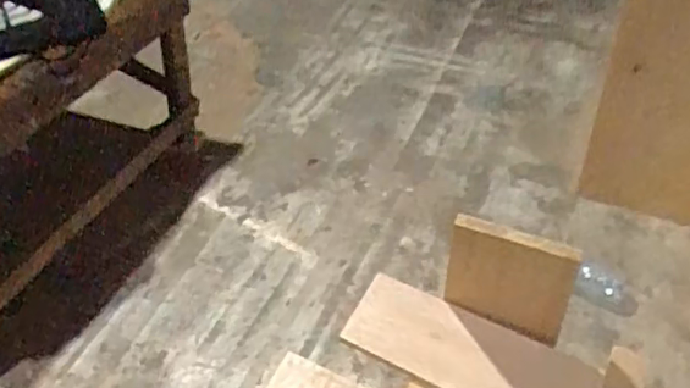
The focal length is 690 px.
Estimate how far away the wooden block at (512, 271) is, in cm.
74.2
